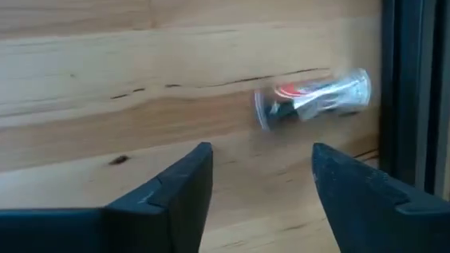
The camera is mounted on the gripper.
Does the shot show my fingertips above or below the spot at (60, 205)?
above
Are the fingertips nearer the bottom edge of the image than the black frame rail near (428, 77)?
yes
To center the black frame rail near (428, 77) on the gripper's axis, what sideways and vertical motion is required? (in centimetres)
7.5 centimeters right / 2.8 centimeters up
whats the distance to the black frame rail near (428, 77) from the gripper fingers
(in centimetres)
about 8.2 centimeters
